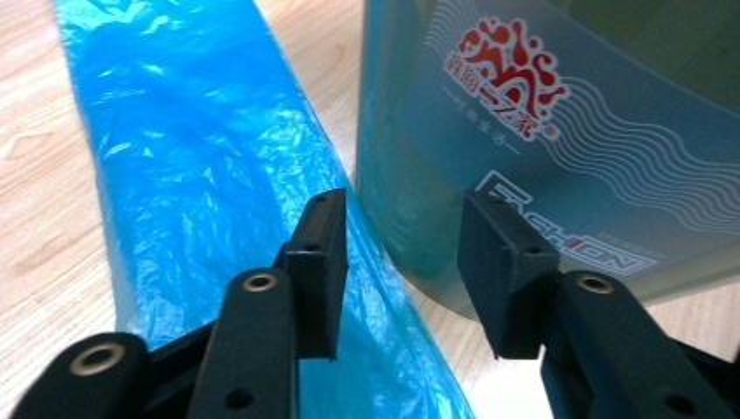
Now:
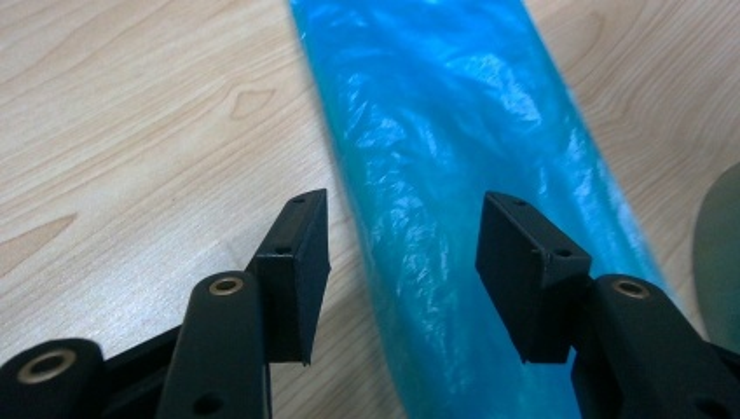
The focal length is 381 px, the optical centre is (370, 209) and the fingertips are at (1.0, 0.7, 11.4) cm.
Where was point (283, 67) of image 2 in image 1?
[61, 114]
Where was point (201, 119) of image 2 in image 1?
out of view
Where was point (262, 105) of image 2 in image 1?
[39, 145]
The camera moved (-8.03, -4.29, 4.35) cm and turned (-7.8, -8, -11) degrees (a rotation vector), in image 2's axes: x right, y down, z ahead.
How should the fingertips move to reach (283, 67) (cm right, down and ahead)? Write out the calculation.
Match in image 1: (61, 114)
Lens distortion: small
Corrected for the turn = (61, 114) rotated by (7.8, 8, 11) degrees = (154, 18)
Parallax in x = 154 − 283 = -129 px
Pixels from centre = 154 − 370 = -216 px
Depth = (focal length × move right − pixels from centre × move ahead) ÷ parallax = (381 × (-8.03) − (-216) × 4.35) ÷ (-129) = (-3059.43 − (-939.6)) ÷ (-129) = -2119.83 ÷ (-129) = 16.4 cm
Right of the camera = (x − centre x) × depth ÷ focal length = (283 − 370) × 16.4 ÷ 381 = -3.7 cm
Down from the camera = (y − centre y) × depth ÷ focal length = (67 − 209) × 16.4 ÷ 381 = -6.1 cm
Offset = (right, down, depth) − fingertips = (-3.7, -6.1, 16.4) − (1.0, 0.7, 11.4) = (-4.7, -6.8, 5.0) cm
If I closed now, would that point be between the fingertips? no
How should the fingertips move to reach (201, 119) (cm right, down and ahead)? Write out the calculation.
Match in image 1: out of view, so can't triangulate
Estimated depth ≈ 14.7 cm
Right of the camera = (x − centre x) × depth ÷ focal length = (201 − 370) × 14.7 ÷ 381 = -6.5 cm
Down from the camera = (y − centre y) × depth ÷ focal length = (119 − 209) × 14.7 ÷ 381 = -3.5 cm
Offset = (right, down, depth) − fingertips = (-6.5, -3.5, 14.7) − (1.0, 0.7, 11.4) = (-7.5, -4.2, 3.3) cm
If I closed now, would that point be between the fingertips? no
